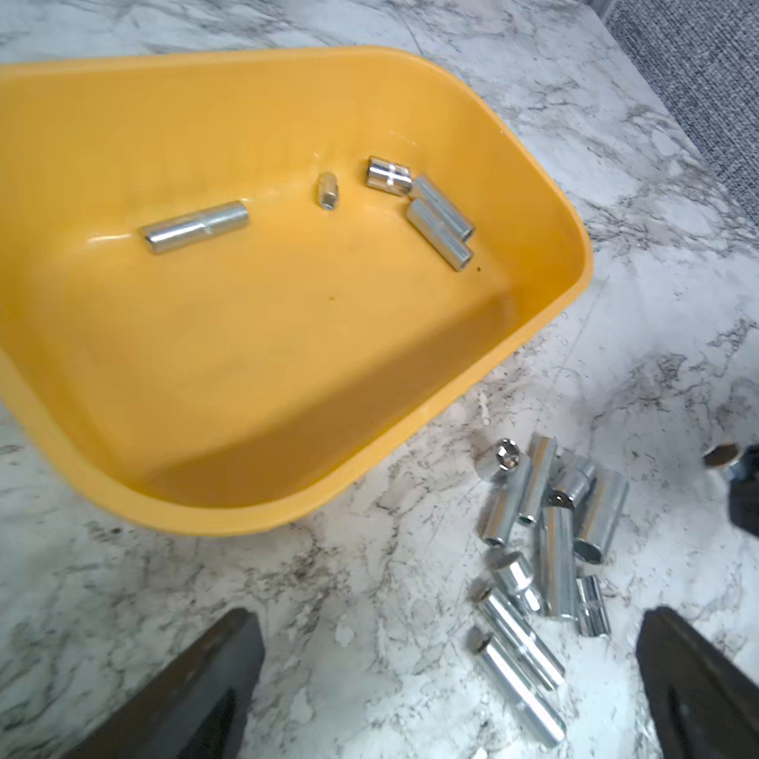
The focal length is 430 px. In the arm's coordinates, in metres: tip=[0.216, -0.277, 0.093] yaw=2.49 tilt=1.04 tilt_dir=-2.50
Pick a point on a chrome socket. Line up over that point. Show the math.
Chrome socket: at (600, 512)
Where the gripper would land: (351, 632)
Offset right in the picture ≈ 0.122 m
Offset up in the picture ≈ 0.050 m
Picture right, in the arm's axes = (cos(yaw), sin(yaw)) = (cos(2.49), sin(2.49)) = (-0.795, 0.606)
Picture up, in the arm's axes = (-sin(yaw), cos(yaw)) = (-0.606, -0.795)
Move = offset right · picture right + offset up · picture up = 0.122 · (-0.795, 0.606) + 0.050 · (-0.606, -0.795) = (-0.127, 0.034) m
Target = tip + move = (0.216, -0.277) + (-0.127, 0.034) = (0.089, -0.243) m
Distance to move = √((-0.127)² + 0.034²) = 0.131 m
Lined up to begin with (within 0.02 m)? 0.131 ≥ 0.02, so no
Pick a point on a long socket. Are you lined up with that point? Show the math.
Long socket: at (499, 610)
Where the gripper would land: (351, 632)
Offset right in the picture ≈ 0.059 m
Offset up in the picture ≈ 0.007 m
Picture right, in the arm's axes = (cos(yaw), sin(yaw)) = (cos(2.49), sin(2.49)) = (-0.795, 0.606)
Picture up, in the arm's axes = (-sin(yaw), cos(yaw)) = (-0.606, -0.795)
Move = offset right · picture right + offset up · picture up = 0.059 · (-0.795, 0.606) + 0.007 · (-0.606, -0.795) = (-0.051, 0.030) m
Target = tip + move = (0.216, -0.277) + (-0.051, 0.030) = (0.165, -0.247) m
Distance to move = √((-0.051)² + 0.030²) = 0.059 m
Lined up (within 0.02 m)? 0.059 ≥ 0.02, so no
